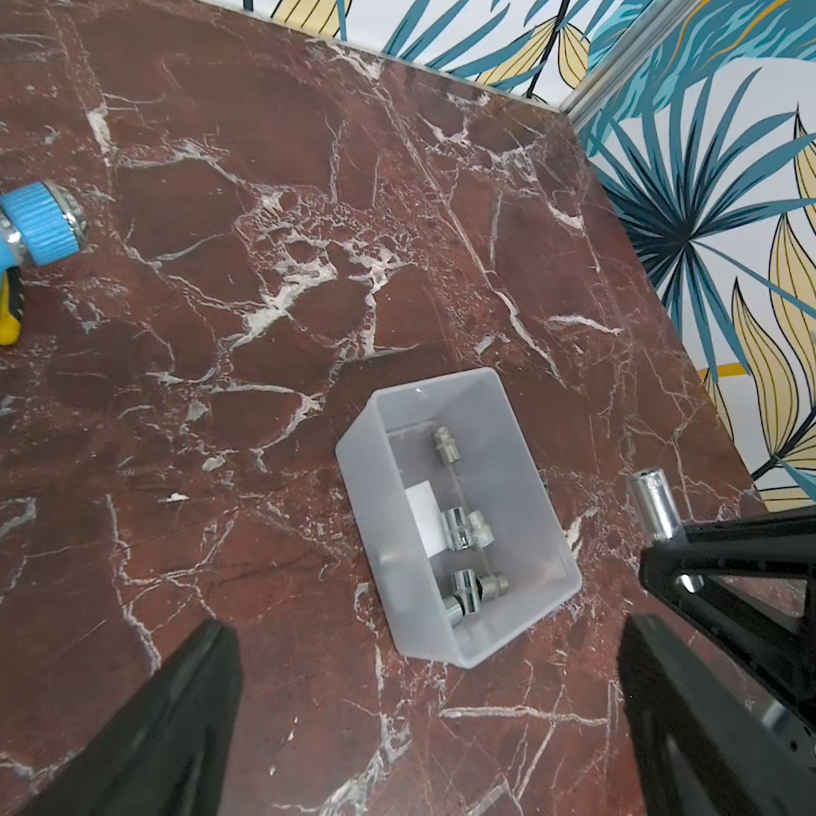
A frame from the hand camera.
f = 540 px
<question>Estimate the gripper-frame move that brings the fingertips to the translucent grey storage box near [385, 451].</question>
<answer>Left 2.4cm, down 10.3cm and forward 18.0cm.</answer>
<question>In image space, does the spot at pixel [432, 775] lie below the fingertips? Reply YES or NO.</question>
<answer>YES.</answer>
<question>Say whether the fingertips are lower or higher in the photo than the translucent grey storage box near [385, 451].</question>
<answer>Lower.</answer>
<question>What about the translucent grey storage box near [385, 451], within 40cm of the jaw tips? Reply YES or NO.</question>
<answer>YES.</answer>
